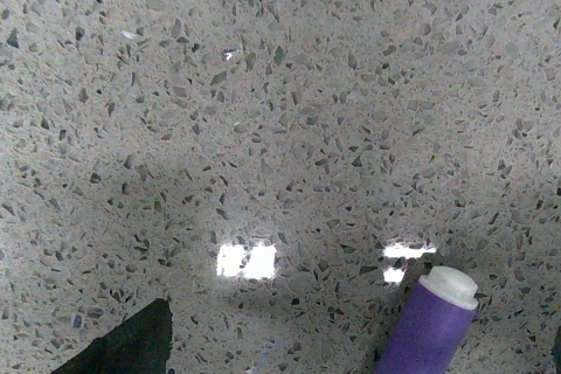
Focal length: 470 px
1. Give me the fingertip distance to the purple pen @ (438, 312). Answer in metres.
0.020
